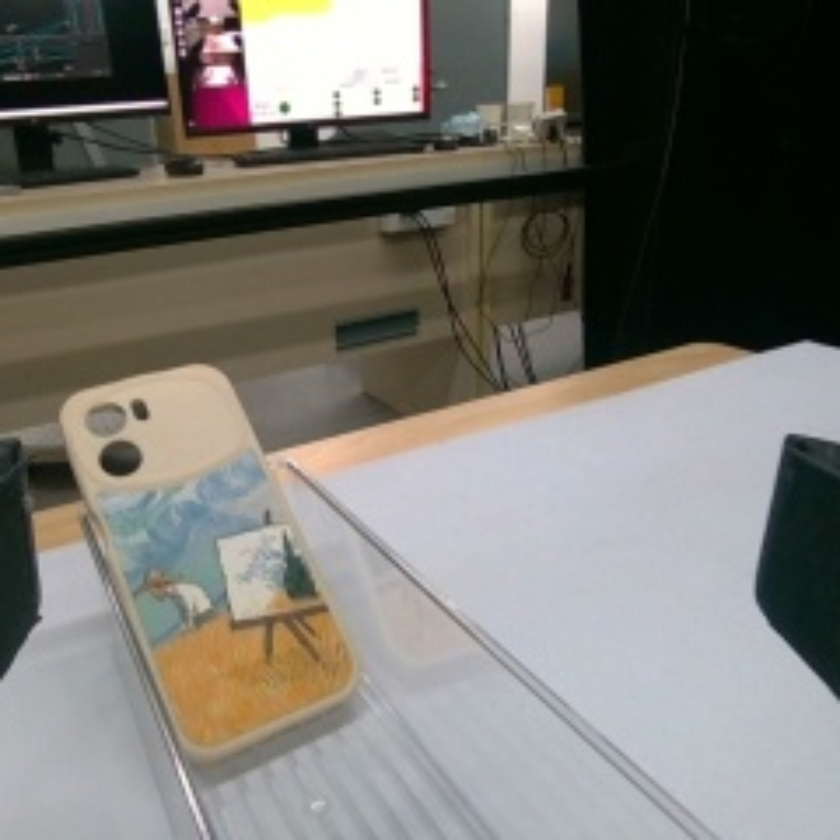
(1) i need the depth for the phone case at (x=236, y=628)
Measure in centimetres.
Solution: roughly 30.1 centimetres
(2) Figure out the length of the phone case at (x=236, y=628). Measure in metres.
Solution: roughly 0.168 metres
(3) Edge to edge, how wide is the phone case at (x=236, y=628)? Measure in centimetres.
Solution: roughly 7.9 centimetres
